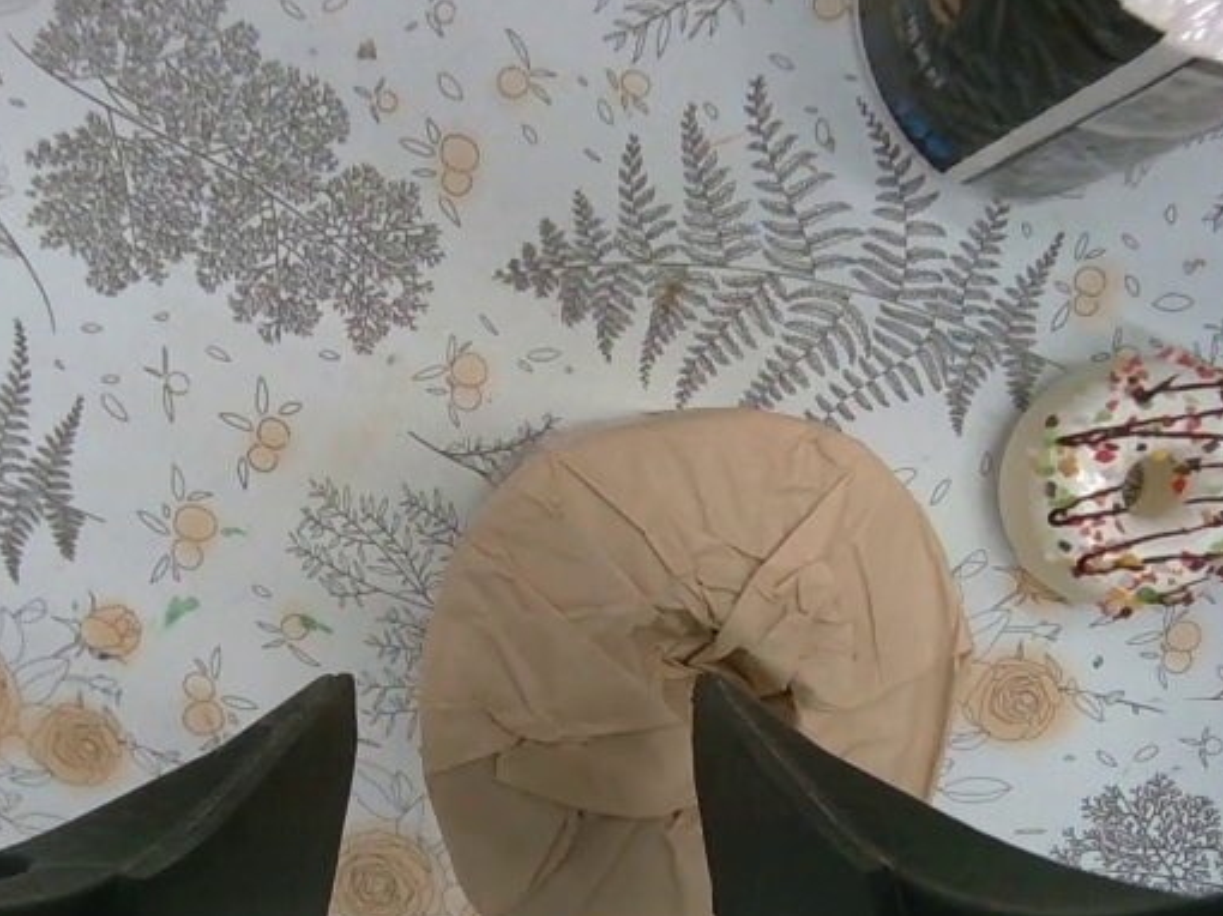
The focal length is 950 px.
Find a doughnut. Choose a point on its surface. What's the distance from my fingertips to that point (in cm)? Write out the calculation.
Where the fingertips would meet: at (522, 698), depth ≈ 14.9 cm
Doughnut: at (1145, 475), depth ≈ 24.4 cm
Ahead = object depth − fingertip depth = 24.4 − 14.9 = 9.5 cm
Right of the fingertips ≈ 16.2 cm
Down from the fingertips ≈ -4.5 cm
Straight-line distance = √(ahead² + right² + down²) = √(9.5² + 16.2² + (-4.5)²) = 19.3 cm
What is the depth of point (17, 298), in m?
0.273
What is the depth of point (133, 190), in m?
0.267
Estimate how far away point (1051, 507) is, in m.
0.246
